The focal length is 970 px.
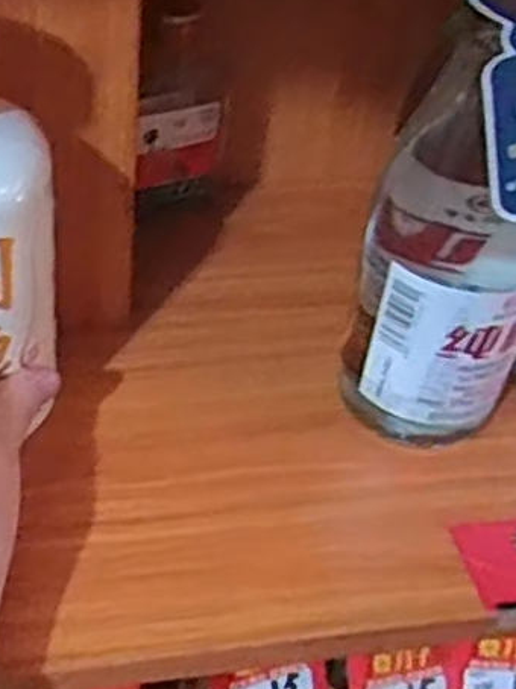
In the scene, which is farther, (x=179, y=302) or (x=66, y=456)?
(x=179, y=302)

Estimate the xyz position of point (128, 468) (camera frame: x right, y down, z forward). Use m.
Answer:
(-0.057, 0.054, 0.428)

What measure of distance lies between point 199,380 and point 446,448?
116 millimetres

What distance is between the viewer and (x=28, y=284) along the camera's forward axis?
37.3 cm

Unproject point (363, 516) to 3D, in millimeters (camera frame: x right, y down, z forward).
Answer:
(42, 71, 423)

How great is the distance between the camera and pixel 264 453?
44.6 centimetres

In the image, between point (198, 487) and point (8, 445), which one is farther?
point (198, 487)

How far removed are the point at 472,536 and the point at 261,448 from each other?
3.69 inches

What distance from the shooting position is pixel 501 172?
33.4 cm

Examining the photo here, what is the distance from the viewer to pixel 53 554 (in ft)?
1.271

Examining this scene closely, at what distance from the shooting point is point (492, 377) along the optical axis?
1.398 ft

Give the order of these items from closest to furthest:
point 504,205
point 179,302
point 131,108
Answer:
point 504,205
point 131,108
point 179,302

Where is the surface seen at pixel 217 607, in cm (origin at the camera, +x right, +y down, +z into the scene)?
(-1.7, 10.0, 38.3)

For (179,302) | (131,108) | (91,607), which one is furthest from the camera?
(179,302)

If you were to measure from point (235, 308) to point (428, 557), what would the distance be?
0.536 ft

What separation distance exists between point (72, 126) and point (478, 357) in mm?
194

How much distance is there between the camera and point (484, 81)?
0.334 m

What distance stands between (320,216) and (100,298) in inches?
6.99

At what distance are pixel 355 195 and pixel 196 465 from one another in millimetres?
245

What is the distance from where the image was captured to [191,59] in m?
0.502

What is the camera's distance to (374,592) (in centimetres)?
39.7

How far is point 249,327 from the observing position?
1.652 ft
